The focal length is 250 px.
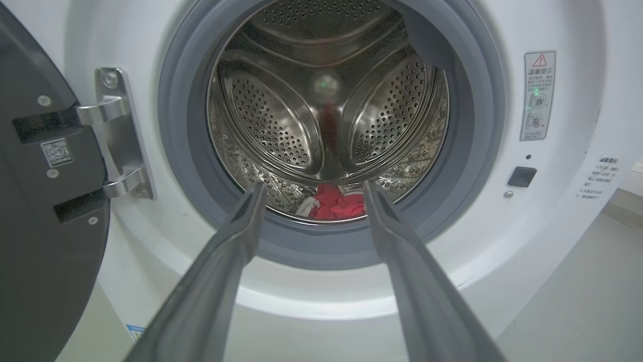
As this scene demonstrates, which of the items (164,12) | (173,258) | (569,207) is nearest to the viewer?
(164,12)

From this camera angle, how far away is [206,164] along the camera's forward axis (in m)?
0.301

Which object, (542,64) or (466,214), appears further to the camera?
(466,214)

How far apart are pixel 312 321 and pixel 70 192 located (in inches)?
12.90

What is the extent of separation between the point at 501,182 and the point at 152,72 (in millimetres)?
367

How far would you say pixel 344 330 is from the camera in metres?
0.374

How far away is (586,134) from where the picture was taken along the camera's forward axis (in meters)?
0.215

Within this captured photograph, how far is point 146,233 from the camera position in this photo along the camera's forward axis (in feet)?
1.000

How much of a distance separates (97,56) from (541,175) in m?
0.450

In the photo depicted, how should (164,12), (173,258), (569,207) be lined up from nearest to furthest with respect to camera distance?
(164,12), (569,207), (173,258)

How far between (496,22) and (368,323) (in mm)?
388

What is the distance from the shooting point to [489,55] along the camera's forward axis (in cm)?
20.0

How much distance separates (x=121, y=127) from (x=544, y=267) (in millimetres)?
510

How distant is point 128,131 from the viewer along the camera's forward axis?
0.249 meters

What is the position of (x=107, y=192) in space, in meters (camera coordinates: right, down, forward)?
(-0.210, 0.018, 0.240)

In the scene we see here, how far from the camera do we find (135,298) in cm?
35.8

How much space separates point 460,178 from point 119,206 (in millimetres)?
383

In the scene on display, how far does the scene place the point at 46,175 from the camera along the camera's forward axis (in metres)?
0.190

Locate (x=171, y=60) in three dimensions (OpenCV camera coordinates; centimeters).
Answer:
(-13.2, -10.2, 21.6)

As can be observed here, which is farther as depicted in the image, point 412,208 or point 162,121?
point 412,208

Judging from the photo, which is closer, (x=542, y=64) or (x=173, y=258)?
(x=542, y=64)

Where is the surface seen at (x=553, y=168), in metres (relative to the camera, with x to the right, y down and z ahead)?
(0.241, -0.007, 0.244)

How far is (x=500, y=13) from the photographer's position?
0.187 meters
